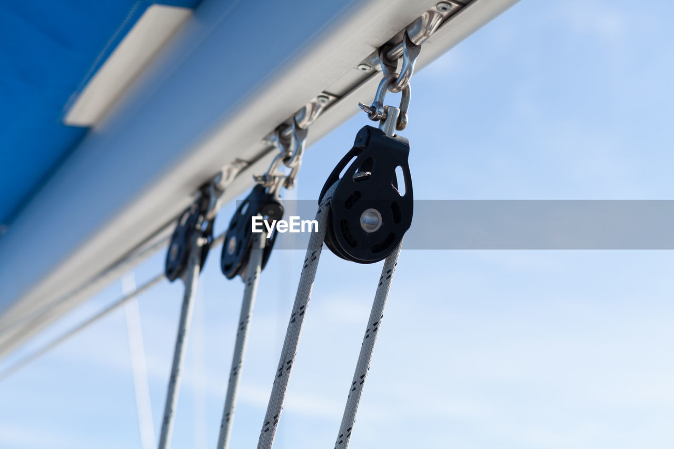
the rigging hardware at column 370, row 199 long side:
9.0 centimetres
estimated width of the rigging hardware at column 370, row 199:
6.2 centimetres
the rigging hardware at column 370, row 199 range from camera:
70.6 centimetres
